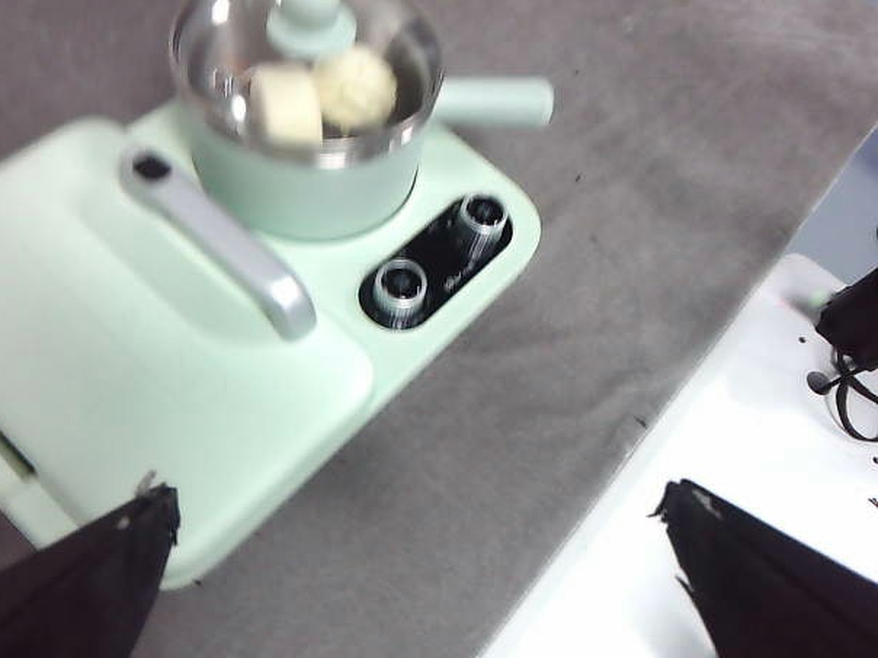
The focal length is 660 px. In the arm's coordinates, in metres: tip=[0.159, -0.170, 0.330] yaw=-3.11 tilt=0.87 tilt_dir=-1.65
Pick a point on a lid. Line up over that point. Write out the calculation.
Lid: pixel (323, 82)
Where the gripper would land: (363, 644)
Gap right in the picture ≈ -0.042 m
Gap up in the picture ≈ 0.300 m
Picture right, in the arm's axes = (cos(yaw), sin(yaw)) = (cos(-3.11), sin(-3.11)) = (-1.000, -0.032)
Picture up, in the arm's axes = (-sin(yaw), cos(yaw)) = (0.032, -1.000)
Move = gap right × picture right + gap up × picture up = -0.042 × (-1.000, -0.032) + 0.300 × (0.032, -1.000) = (0.052, -0.299) m
Goal = tip + move = (0.159, -0.170) + (0.052, -0.299) = (0.211, -0.469) m
Distance to move = √(0.052² + (-0.299)²) = 0.303 m
Already lined up (within 0.02 m)? 0.303 ≥ 0.02, so no
